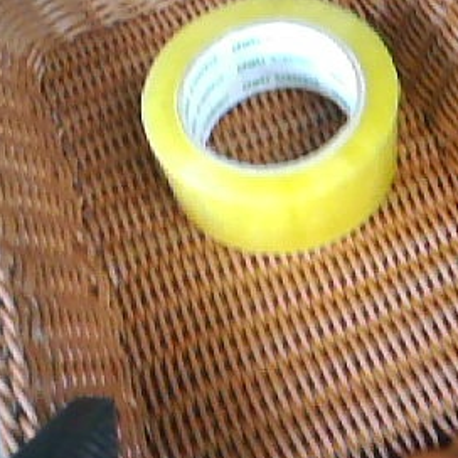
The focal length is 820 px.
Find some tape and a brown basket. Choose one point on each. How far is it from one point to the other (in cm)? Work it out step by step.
Tape: at (250, 47), depth ~ 37.8 cm
Brown basket: at (295, 393), depth ~ 33.7 cm
Gap across the image ~ 15.1 cm
Depth gap = 37.8 - 33.7 = 4.1 cm
Total distance = sqrt(gap across the image**2 + depth gap**2) = sqrt(15.1**2 + 4.1**2) = 15.6 cm
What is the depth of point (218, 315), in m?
0.358
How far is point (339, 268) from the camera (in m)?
0.365
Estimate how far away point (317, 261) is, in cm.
36.7
